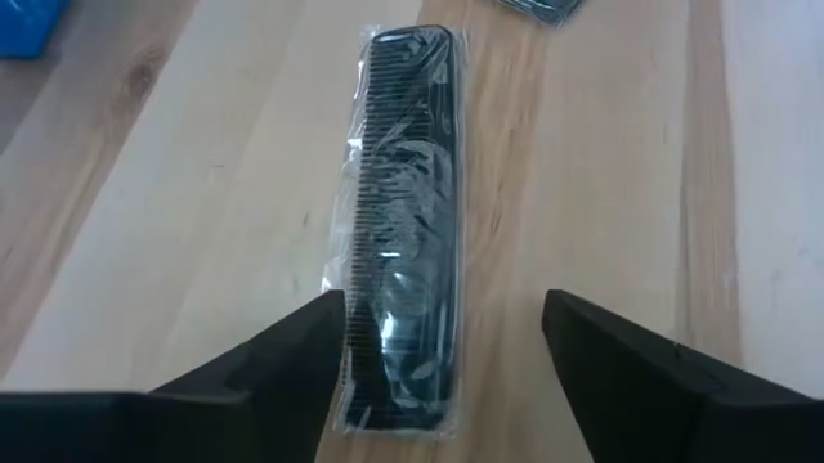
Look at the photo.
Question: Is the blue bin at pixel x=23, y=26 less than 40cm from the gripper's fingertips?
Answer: Yes

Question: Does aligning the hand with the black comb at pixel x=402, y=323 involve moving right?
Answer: No

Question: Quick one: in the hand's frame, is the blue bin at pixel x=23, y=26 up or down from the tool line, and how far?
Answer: Up by 7.5cm

